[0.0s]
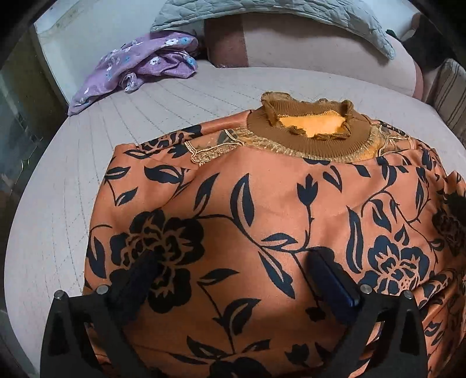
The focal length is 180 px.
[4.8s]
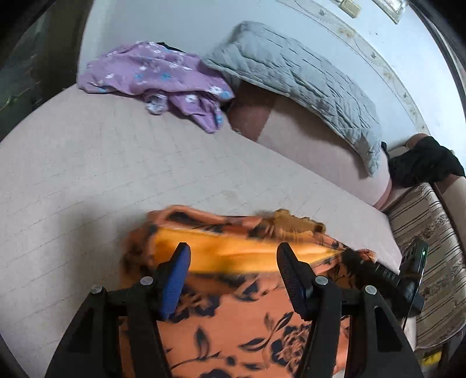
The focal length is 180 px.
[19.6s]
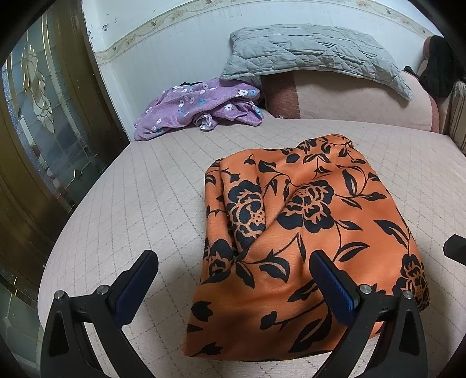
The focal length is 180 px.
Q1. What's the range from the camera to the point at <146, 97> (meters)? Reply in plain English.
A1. It's roughly 0.827 metres from the lens.

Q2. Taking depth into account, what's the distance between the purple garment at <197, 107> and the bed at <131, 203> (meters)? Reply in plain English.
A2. Just about 0.309 metres.

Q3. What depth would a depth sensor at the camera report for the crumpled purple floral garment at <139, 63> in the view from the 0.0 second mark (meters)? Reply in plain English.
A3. 0.262 metres or so.

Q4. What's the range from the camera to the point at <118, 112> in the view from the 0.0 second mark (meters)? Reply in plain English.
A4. The point at <118, 112> in the view from the 0.0 second mark sits about 0.270 metres away.

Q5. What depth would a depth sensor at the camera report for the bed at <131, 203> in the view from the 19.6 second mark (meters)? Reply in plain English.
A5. Its depth is about 0.312 metres.

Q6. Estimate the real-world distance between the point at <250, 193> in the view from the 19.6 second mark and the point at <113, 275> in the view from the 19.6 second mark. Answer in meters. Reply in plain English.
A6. Estimated: 0.224 metres.

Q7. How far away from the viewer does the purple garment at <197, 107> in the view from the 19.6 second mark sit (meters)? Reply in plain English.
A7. Approximately 0.438 metres.

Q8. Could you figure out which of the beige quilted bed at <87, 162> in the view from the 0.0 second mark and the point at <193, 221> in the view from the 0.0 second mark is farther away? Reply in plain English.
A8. The beige quilted bed at <87, 162> in the view from the 0.0 second mark is the farther one.

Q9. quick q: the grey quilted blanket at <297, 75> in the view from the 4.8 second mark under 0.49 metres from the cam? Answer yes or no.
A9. yes

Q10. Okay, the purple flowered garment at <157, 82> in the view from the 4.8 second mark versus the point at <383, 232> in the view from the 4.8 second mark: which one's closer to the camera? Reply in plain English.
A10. The purple flowered garment at <157, 82> in the view from the 4.8 second mark, it seems.

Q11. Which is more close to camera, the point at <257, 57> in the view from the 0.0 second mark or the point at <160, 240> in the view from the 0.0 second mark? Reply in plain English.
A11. The point at <160, 240> in the view from the 0.0 second mark is the nearer one.

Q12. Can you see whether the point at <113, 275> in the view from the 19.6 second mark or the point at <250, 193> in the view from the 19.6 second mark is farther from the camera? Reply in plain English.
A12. It would be the point at <113, 275> in the view from the 19.6 second mark.

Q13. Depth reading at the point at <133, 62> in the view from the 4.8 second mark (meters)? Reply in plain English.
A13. 0.307 metres from the camera.

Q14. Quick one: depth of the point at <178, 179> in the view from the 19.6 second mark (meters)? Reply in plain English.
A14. Roughly 0.332 metres.

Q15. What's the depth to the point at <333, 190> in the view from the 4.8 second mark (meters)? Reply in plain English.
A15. Roughly 0.517 metres from the viewpoint.

